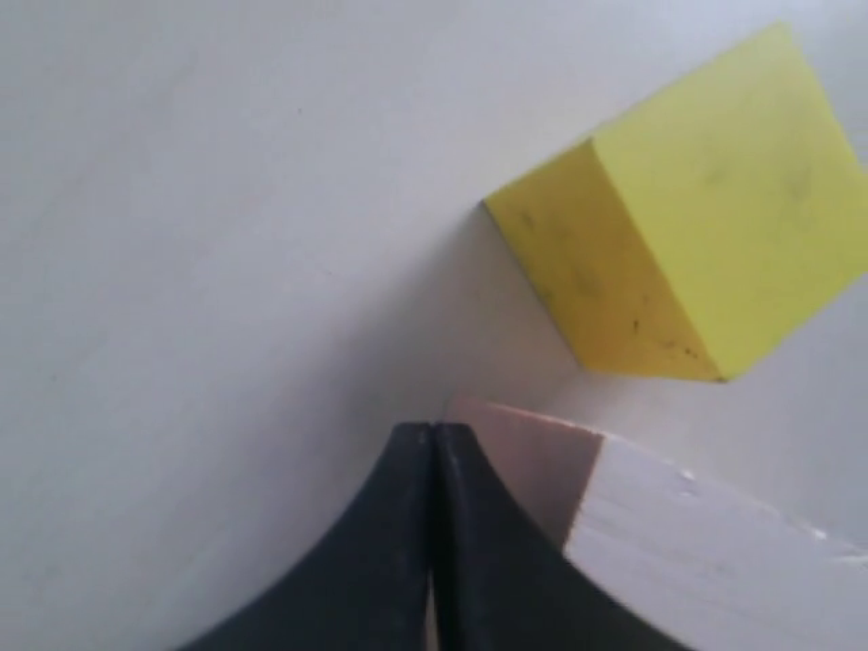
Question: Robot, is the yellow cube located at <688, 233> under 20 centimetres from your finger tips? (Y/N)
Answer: Y

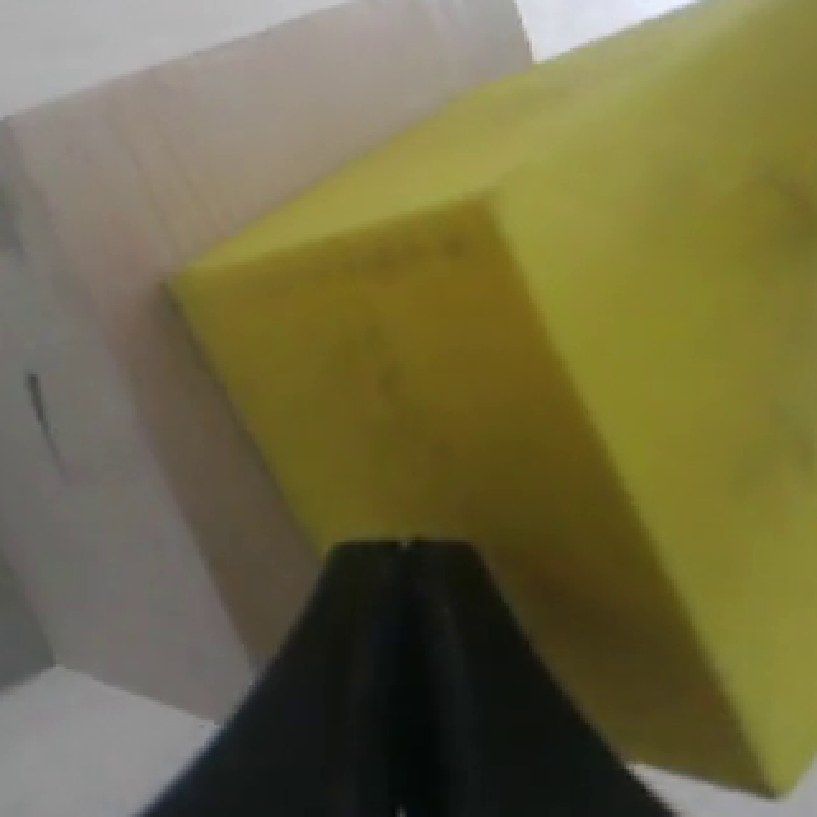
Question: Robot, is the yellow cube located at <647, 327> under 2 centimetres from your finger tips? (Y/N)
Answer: N

